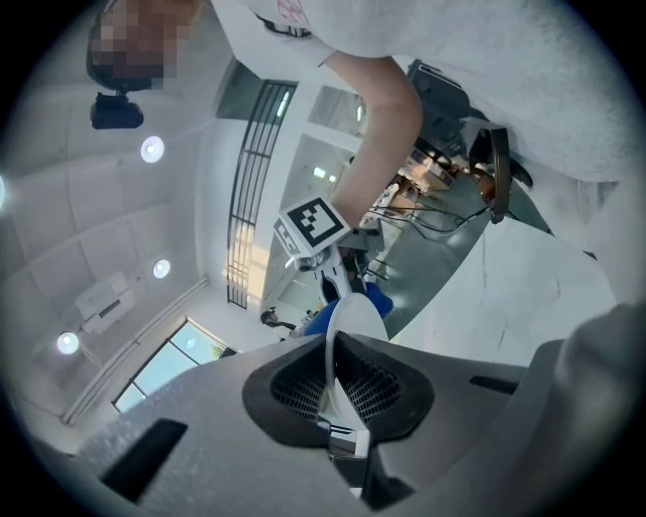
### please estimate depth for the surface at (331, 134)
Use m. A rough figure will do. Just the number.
2.29

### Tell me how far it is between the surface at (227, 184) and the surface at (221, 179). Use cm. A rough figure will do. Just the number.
25

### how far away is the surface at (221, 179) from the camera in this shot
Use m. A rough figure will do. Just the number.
3.05

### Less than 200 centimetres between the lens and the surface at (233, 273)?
Nope.

